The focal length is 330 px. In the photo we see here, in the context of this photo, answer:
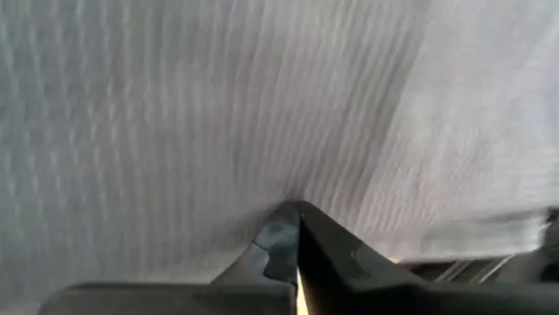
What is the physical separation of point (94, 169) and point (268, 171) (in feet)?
0.166

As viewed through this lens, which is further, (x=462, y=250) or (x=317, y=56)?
(x=462, y=250)

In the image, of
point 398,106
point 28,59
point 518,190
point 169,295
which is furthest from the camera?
point 518,190

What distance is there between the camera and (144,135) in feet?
0.270

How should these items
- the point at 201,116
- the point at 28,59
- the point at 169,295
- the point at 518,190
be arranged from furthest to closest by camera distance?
the point at 518,190 → the point at 201,116 → the point at 28,59 → the point at 169,295

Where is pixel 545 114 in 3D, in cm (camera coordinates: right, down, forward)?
(12.9, -2.1, 16.3)

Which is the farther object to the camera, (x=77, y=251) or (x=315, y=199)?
(x=315, y=199)

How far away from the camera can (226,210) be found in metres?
0.103

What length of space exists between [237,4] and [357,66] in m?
0.044

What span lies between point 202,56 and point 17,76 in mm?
40

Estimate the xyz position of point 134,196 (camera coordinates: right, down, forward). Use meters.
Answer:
(-0.039, 0.011, 0.086)

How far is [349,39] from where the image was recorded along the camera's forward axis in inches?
3.97

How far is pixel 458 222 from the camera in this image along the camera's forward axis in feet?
0.561

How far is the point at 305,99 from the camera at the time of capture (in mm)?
102

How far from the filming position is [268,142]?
102 mm

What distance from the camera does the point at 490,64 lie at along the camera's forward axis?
13.6 cm

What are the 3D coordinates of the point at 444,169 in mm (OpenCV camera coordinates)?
(75, 5, 150)

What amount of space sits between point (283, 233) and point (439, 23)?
0.299 ft

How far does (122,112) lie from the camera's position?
3.06 inches

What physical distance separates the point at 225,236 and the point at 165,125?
0.143 ft

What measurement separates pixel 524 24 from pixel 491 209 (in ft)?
0.310

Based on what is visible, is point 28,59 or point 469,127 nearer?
point 28,59

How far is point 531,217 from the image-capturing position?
197 millimetres
